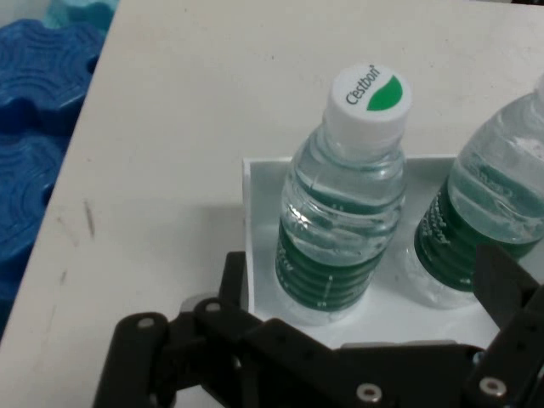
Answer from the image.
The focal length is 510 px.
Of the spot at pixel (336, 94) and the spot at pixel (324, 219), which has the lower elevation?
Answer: The spot at pixel (324, 219).
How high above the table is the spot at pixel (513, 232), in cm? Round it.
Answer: Roughly 10 centimeters.
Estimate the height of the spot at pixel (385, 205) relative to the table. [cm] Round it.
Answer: Roughly 14 centimeters.
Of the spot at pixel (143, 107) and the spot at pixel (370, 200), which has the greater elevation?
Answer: The spot at pixel (370, 200).
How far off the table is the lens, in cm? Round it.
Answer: Roughly 32 centimeters.
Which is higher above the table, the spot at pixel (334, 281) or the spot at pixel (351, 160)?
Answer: The spot at pixel (351, 160).
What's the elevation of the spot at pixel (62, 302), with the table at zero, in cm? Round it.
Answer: Roughly 0 centimeters.
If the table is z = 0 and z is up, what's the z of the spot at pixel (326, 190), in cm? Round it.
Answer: Roughly 14 centimeters.
